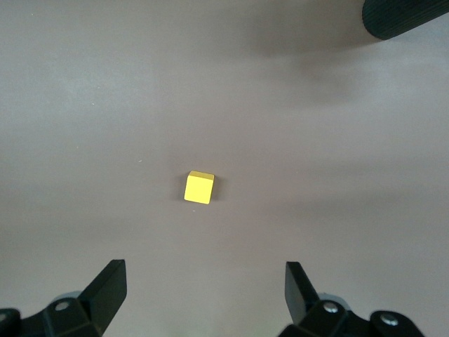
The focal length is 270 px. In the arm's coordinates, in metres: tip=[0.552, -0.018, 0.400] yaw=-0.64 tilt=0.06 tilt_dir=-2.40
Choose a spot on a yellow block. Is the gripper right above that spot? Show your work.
Yellow block: at (200, 182)
Where the gripper would land: (221, 165)
Offset right in the picture ≈ -0.040 m
Offset up in the picture ≈ -0.027 m
Picture right, in the arm's axes = (cos(yaw), sin(yaw)) = (cos(-0.64), sin(-0.64)) = (0.802, -0.597)
Picture up, in the arm's axes = (-sin(yaw), cos(yaw)) = (0.597, 0.802)
Move = offset right × picture right + offset up × picture up = -0.040 × (0.802, -0.597) + (-0.027) × (0.597, 0.802) = (-0.048, 0.002) m
Target = tip + move = (0.552, -0.018) + (-0.048, 0.002) = (0.504, -0.016) m
Length of the move = √((-0.048)² + 0.002²) = 0.048 m
Lined up (within 0.02 m)? 0.048 ≥ 0.02, so no
